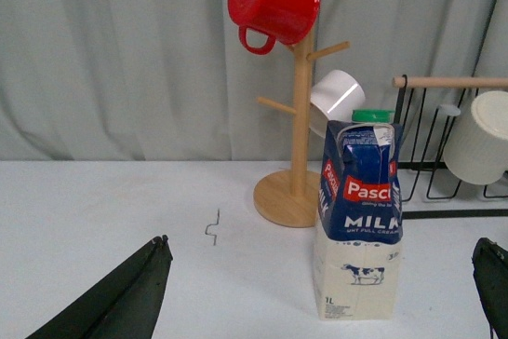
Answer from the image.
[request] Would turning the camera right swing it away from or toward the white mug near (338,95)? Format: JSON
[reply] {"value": "toward"}
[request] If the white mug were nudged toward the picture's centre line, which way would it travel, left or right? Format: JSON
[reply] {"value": "left"}
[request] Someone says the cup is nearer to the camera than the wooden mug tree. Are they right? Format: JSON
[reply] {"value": "yes"}
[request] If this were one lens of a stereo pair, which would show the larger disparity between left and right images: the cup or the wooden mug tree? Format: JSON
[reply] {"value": "the cup"}
